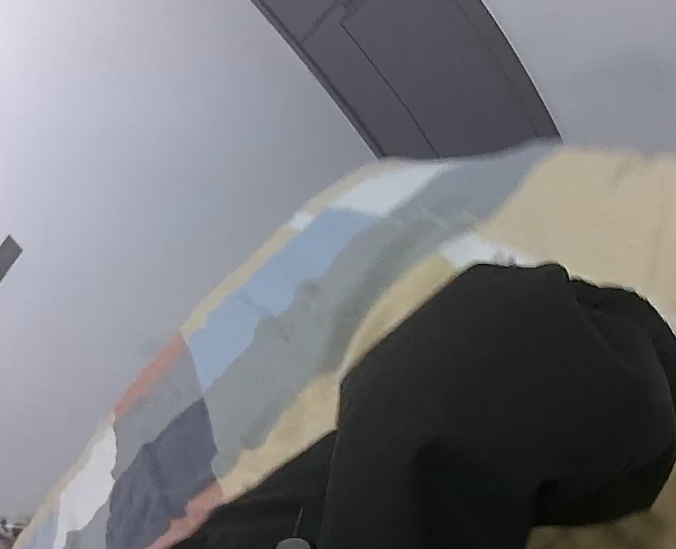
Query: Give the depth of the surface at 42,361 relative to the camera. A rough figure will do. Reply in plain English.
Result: About 136 cm from the camera.
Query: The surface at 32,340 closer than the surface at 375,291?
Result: nope
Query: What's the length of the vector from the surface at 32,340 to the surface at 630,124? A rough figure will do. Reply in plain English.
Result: Somewhere around 188 cm.
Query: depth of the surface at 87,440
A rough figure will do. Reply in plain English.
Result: I'd estimate 145 cm.
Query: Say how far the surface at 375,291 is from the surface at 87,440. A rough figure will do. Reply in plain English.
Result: 163 cm or so.
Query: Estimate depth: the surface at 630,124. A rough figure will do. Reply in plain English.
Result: Roughly 65 cm.
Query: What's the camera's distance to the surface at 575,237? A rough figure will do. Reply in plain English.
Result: Approximately 25 cm.
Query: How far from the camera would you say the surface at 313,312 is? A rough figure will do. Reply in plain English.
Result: 40 cm.
